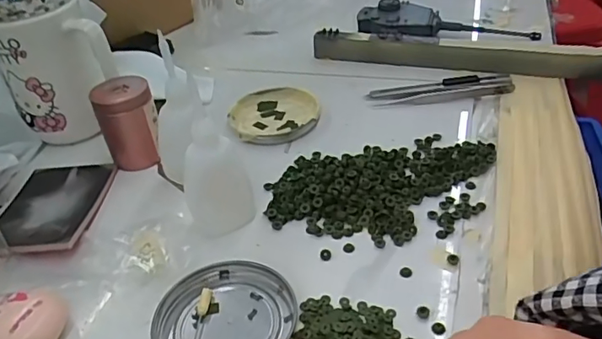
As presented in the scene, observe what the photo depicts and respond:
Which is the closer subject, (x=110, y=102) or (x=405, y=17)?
(x=110, y=102)

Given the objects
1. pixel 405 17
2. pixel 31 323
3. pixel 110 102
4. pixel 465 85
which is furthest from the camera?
pixel 405 17

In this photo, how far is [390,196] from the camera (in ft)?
1.198

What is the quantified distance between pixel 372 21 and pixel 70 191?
0.345 m

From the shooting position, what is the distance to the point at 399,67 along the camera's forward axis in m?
0.526

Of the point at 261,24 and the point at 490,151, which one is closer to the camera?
the point at 490,151

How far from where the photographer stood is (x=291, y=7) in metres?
0.665

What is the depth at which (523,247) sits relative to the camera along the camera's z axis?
32.2cm

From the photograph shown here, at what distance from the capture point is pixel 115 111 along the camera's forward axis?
403mm

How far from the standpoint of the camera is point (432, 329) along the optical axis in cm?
28.7

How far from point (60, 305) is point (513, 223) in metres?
0.279

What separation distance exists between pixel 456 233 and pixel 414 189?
0.148ft

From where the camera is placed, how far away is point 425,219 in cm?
35.4

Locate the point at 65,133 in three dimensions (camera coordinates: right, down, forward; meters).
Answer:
(-0.203, -0.031, 0.458)

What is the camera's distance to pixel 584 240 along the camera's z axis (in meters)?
0.325

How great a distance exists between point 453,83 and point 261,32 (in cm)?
26.3

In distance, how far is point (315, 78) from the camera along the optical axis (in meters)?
0.525

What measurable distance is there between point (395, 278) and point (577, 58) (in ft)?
0.946

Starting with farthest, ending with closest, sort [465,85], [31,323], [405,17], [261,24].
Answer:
[261,24] > [405,17] > [465,85] > [31,323]

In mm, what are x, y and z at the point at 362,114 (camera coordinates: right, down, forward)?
(55, -49, 469)

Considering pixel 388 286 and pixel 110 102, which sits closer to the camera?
pixel 388 286

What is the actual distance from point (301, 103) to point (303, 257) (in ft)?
0.617

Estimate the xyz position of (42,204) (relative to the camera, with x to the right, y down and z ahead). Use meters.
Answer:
(-0.191, 0.026, 0.394)
